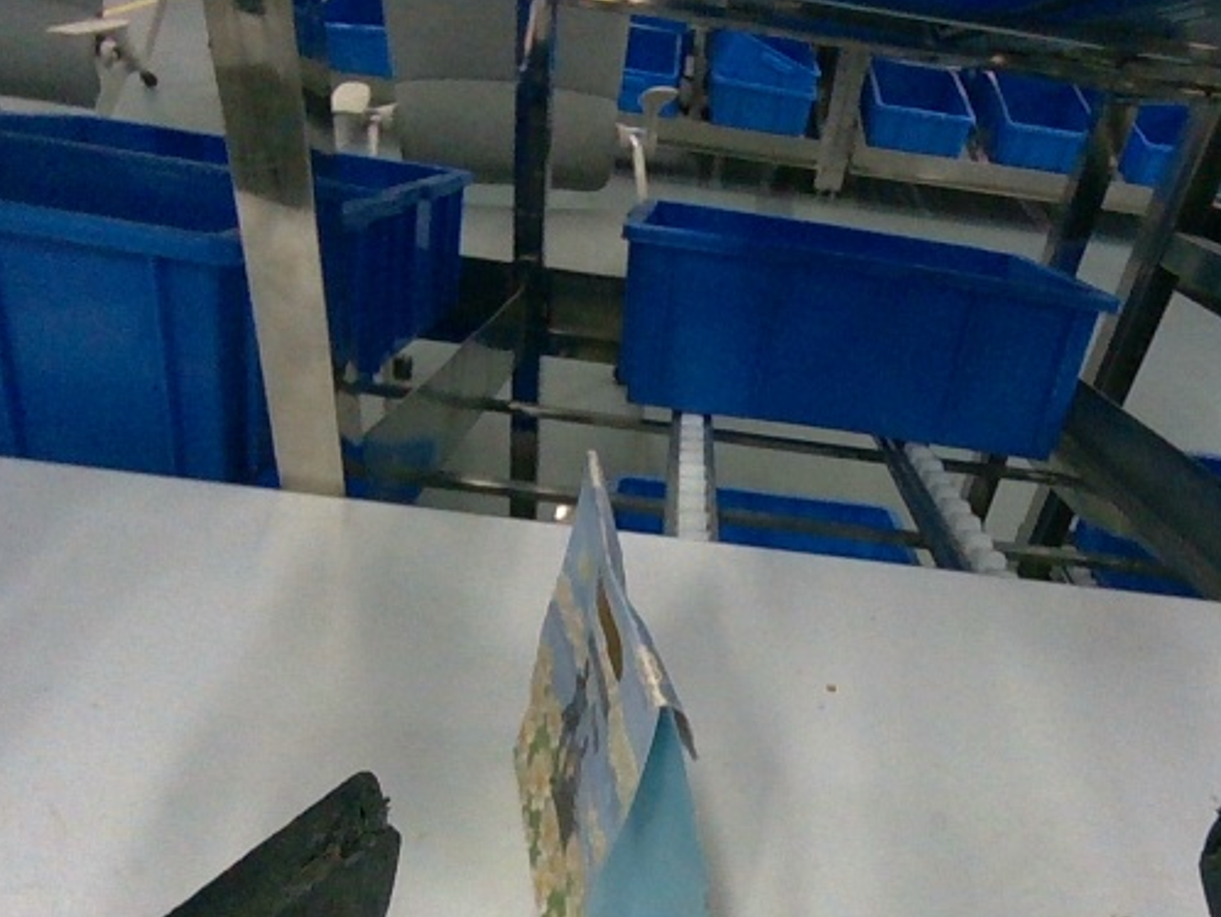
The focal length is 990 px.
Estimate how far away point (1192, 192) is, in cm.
107.2
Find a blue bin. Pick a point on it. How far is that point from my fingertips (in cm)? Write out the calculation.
Where the fingertips would meet: at (799, 812), depth ≈ 10.1 cm
Blue bin: at (756, 315), depth ≈ 93.3 cm
Ahead = object depth − fingertip depth = 93.3 − 10.1 = 83.2 cm
Right of the fingertips ≈ 3.4 cm
Down from the fingertips ≈ -28.2 cm
Straight-line distance = √(ahead² + right² + down²) = √(83.2² + 3.4² + (-28.2)²) = 87.9 cm
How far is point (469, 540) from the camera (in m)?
0.544
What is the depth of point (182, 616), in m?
0.473
